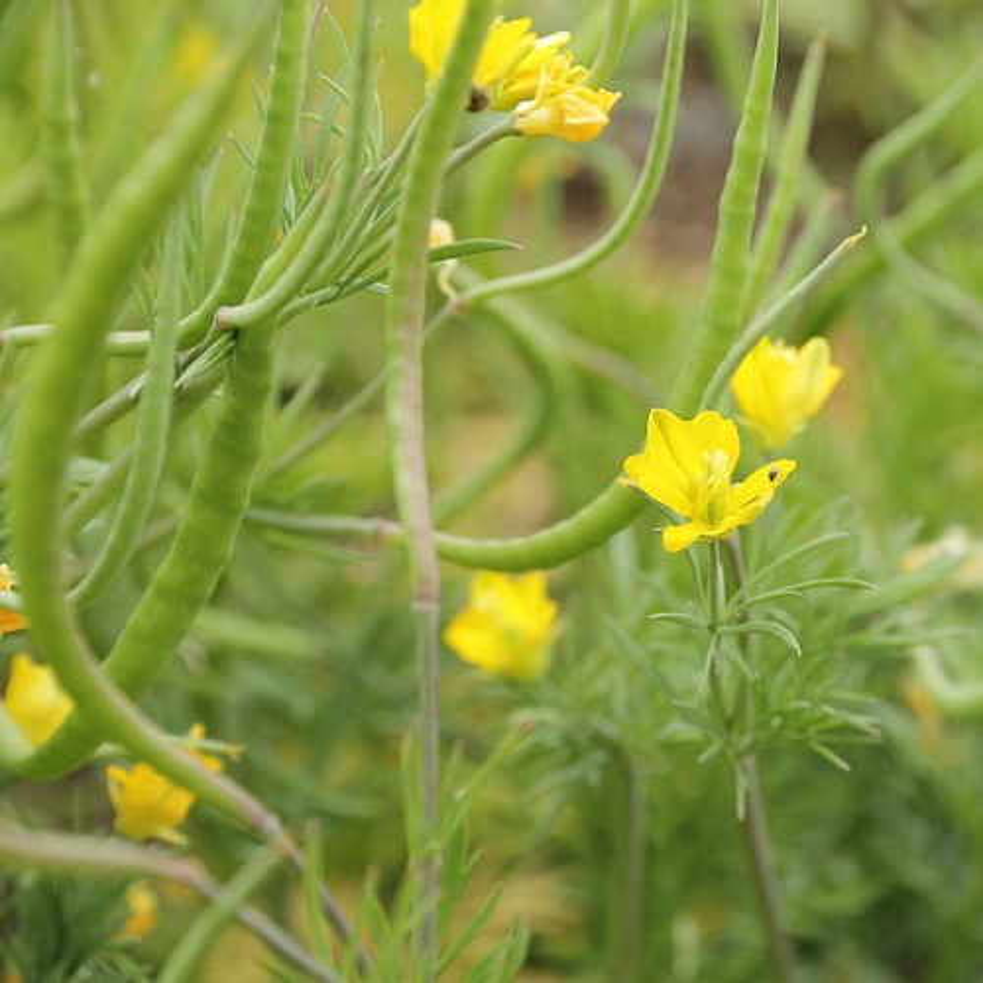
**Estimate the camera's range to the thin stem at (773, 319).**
274 millimeters

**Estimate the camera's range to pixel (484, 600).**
359 millimeters

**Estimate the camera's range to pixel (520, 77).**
270 millimeters

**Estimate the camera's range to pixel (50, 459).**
219 millimeters

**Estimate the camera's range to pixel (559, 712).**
365 millimeters

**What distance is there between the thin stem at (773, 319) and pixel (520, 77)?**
42 millimeters

